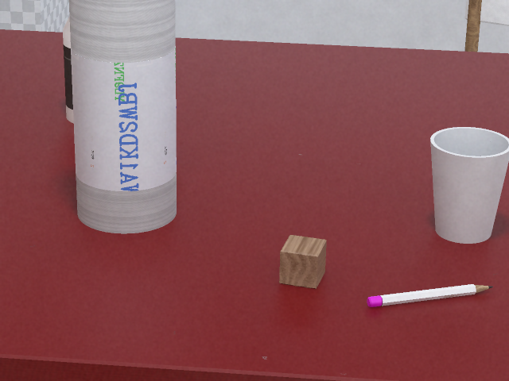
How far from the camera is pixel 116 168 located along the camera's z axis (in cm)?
114.0

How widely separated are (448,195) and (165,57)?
0.869 ft

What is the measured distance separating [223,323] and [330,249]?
0.15 m

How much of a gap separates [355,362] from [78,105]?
33.6 centimetres

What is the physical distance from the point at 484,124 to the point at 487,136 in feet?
0.82

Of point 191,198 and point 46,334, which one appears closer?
point 46,334

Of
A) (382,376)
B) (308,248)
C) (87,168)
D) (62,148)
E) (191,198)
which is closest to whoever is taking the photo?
(382,376)

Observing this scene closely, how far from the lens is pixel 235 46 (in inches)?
64.60

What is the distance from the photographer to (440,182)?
1.14 metres

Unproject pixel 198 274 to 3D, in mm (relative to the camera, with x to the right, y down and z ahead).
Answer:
(-46, 68, 1099)

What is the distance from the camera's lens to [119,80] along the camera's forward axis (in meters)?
1.11

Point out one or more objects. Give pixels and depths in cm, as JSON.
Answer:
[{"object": "block", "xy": [302, 261], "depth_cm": 107.1}]

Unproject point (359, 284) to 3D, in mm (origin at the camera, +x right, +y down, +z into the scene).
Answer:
(85, 76, 1087)

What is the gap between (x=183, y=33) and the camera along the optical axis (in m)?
4.44

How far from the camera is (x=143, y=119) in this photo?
1.13 meters

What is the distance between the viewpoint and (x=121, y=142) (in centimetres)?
113.0

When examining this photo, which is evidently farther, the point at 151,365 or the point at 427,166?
the point at 427,166

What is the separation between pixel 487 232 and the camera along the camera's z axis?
3.813 ft
